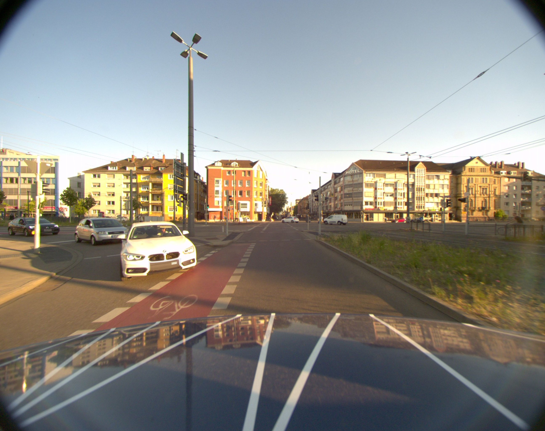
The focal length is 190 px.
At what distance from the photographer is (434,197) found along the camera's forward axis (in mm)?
63046

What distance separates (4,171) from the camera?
5733cm

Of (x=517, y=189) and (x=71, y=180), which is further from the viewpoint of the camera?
(x=517, y=189)

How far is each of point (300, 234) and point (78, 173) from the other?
278ft

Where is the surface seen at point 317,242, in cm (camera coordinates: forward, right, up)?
(1089, 249, -143)

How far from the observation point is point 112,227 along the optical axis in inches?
458

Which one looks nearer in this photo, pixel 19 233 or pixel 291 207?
pixel 19 233

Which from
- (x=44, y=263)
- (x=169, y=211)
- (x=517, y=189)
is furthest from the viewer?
(x=517, y=189)

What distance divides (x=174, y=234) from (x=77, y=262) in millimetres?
4644

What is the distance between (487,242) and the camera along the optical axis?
39.1 feet

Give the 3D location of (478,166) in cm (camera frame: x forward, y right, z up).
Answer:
(6400, 6855, 1718)

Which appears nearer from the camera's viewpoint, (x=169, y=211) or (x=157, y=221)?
(x=157, y=221)

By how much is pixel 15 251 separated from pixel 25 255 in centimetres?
181

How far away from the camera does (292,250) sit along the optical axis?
8.80 meters

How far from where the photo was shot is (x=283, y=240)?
12127 mm

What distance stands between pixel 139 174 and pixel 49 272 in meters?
65.5

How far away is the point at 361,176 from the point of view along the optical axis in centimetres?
6548

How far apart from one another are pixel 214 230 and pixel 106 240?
1074cm

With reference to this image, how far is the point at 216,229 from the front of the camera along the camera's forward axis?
22.0 m

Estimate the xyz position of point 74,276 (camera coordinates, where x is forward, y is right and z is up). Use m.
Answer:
(5.79, -6.02, -1.76)

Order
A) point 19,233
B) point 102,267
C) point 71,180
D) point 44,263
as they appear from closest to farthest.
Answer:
point 102,267, point 44,263, point 19,233, point 71,180

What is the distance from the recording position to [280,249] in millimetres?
9296

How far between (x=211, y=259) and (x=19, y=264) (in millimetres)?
7180
